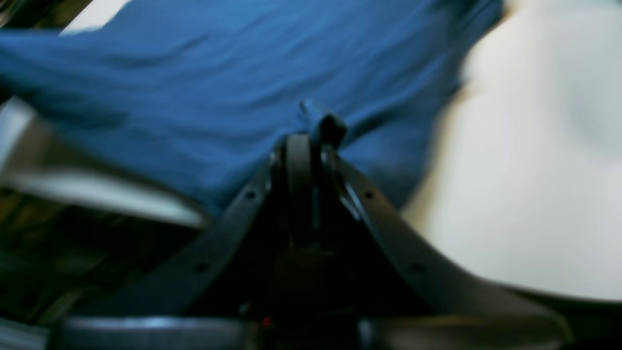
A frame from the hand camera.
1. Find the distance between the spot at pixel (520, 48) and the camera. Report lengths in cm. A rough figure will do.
The camera is 25cm from the spot at pixel (520, 48).
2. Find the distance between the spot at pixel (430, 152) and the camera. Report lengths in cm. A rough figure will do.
The camera is 21cm from the spot at pixel (430, 152).
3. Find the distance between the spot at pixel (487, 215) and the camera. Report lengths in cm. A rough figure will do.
The camera is 18cm from the spot at pixel (487, 215).
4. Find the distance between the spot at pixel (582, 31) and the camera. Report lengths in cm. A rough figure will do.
The camera is 24cm from the spot at pixel (582, 31).
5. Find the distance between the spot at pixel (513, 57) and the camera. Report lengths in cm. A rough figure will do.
The camera is 24cm from the spot at pixel (513, 57).
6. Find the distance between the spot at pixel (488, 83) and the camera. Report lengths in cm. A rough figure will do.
The camera is 24cm from the spot at pixel (488, 83).
